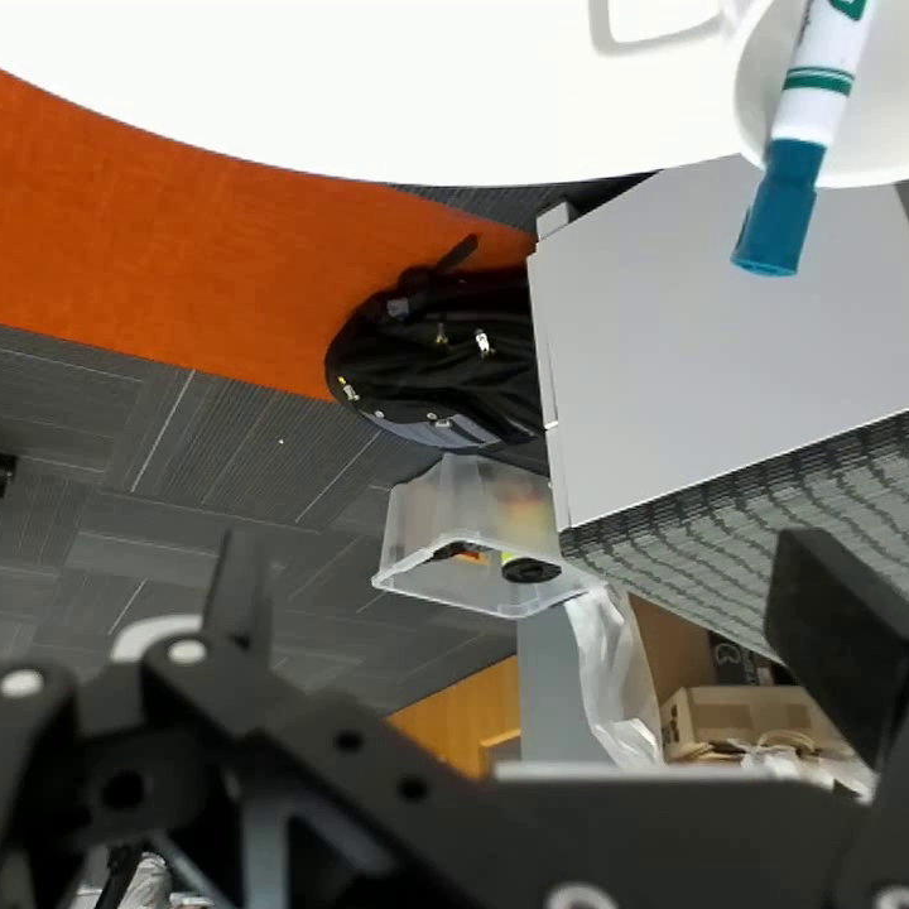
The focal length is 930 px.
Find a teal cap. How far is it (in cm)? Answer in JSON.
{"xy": [782, 206], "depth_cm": 24.9}
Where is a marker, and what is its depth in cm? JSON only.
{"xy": [832, 39], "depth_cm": 23.9}
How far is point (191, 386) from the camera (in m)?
1.951
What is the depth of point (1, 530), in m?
2.624
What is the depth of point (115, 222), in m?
1.506
